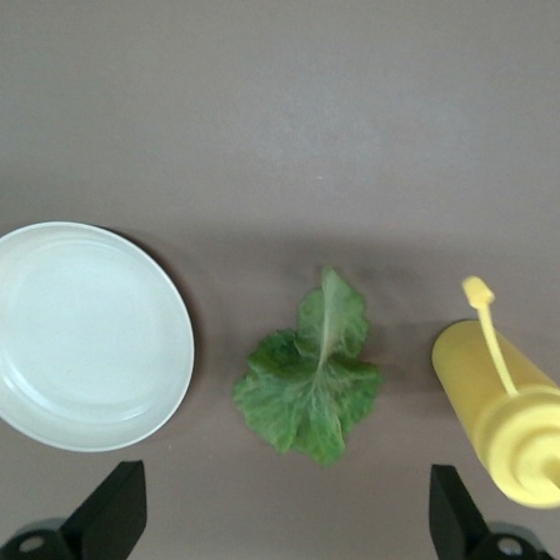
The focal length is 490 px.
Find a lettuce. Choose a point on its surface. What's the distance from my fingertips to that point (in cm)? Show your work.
Where the fingertips would meet: at (292, 476), depth ≈ 16.4 cm
Lettuce: at (311, 378), depth ≈ 40.4 cm
Ahead = object depth - fingertip depth = 40.4 - 16.4 = 24.0 cm
Right of the fingertips ≈ 0.1 cm
Down from the fingertips ≈ 0.5 cm
Straight-line distance = √(ahead² + right² + down²) = √(24.0² + 0.1² + 0.5²) = 24.0 cm
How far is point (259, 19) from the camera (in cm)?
35.7
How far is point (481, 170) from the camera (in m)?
0.38
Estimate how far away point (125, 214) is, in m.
0.39
